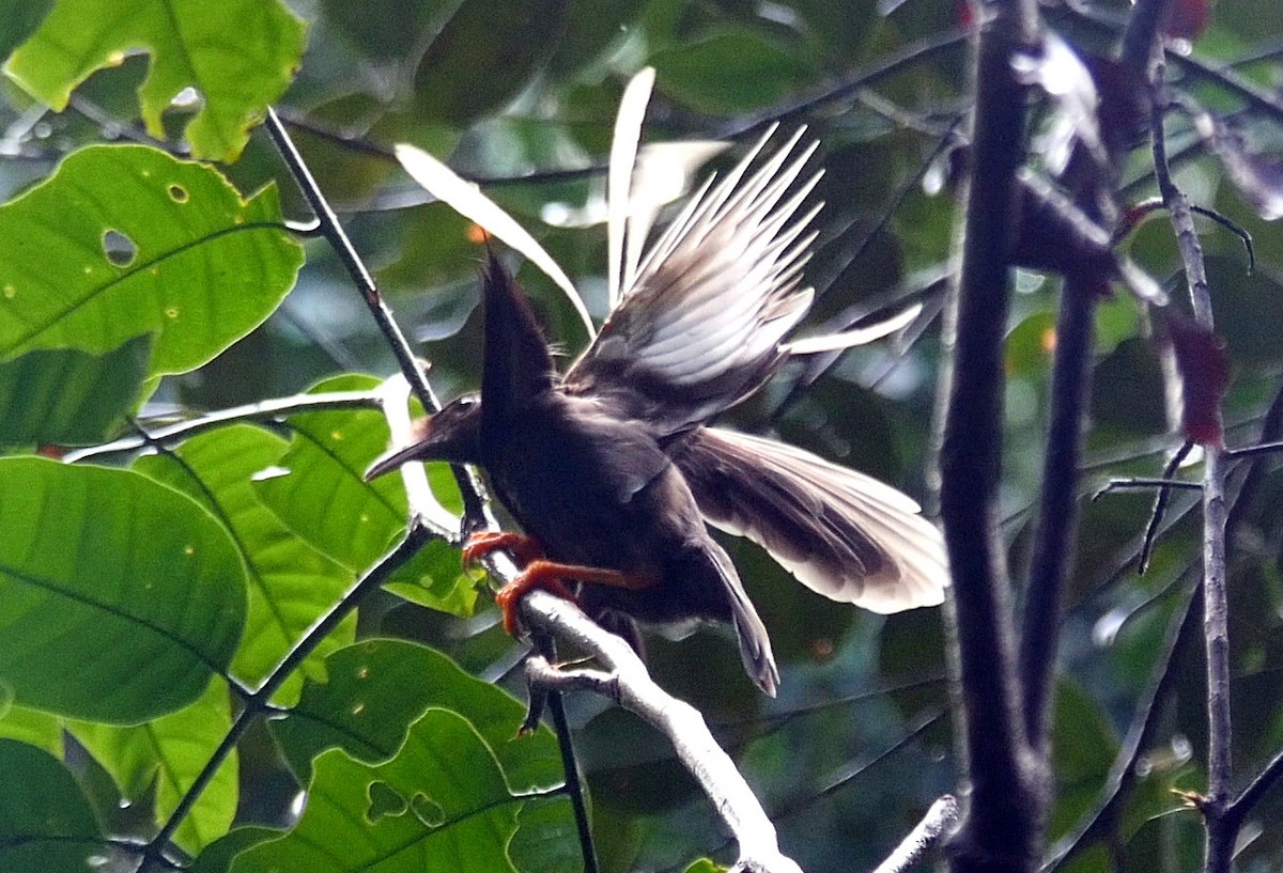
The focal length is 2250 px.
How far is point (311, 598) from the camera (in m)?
0.754
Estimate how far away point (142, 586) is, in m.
0.662
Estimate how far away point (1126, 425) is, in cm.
87.1
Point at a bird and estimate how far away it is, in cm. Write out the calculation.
Position in the image: (660, 437)
Edges: (490, 252), (777, 684)
Span in pixels = √((777 − 490)² + (684 − 252)²) = 519 px
Actual span ≈ 16.0 cm
Distance = focal length × actual span / span in pixels = 2250 × 16.0 / 519 = 69.4 cm
